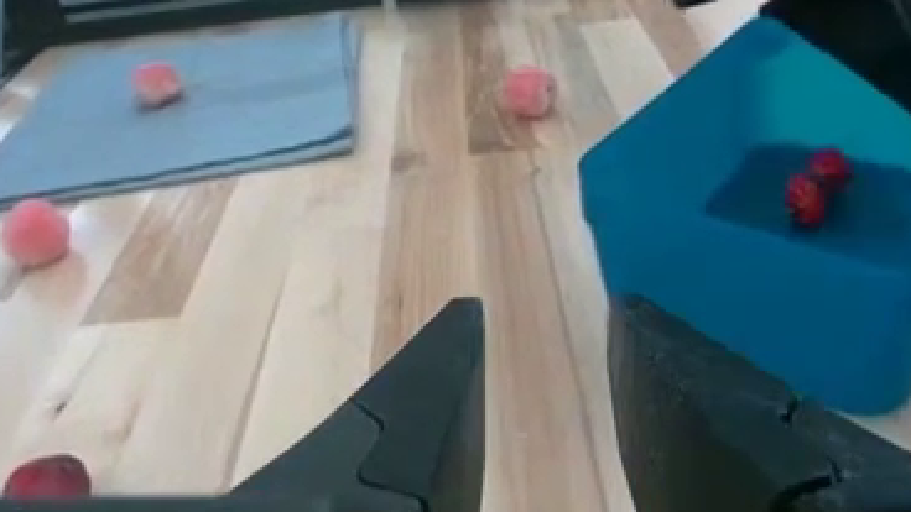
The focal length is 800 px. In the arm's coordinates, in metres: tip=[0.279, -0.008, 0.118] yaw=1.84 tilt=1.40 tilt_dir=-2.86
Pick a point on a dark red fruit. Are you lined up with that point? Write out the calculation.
Dark red fruit: pixel (53, 478)
Where the gripper would land if it went straight down: below the image
Gap right in the image ≈ -0.153 m
Gap up in the image ≈ 0.088 m
Image right, in the arm's axes = (cos(yaw), sin(yaw)) = (cos(1.84), sin(1.84)) = (-0.266, 0.964)
Image up, in the arm's axes = (-sin(yaw), cos(yaw)) = (-0.964, -0.266)
Move = gap right * image right + gap up * image up = -0.153 * (-0.266, 0.964) + 0.088 * (-0.964, -0.266) = (-0.044, -0.171) m
Goal = tip + move = (0.279, -0.008) + (-0.044, -0.171) = (0.235, -0.179) m
Length of the move = sqrt((-0.044)^2 + (-0.171)^2) = 0.177 m
Lined up (within 0.02 m)? 0.177 >= 0.02, so no
